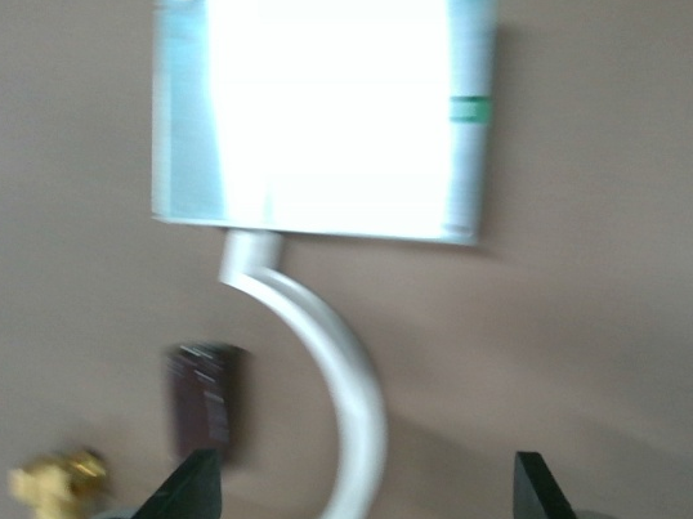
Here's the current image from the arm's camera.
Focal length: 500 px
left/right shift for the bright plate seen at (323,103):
0.7 in left
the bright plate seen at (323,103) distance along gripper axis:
1.4 in
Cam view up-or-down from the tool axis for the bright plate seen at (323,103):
Up
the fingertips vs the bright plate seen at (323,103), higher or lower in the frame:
Lower
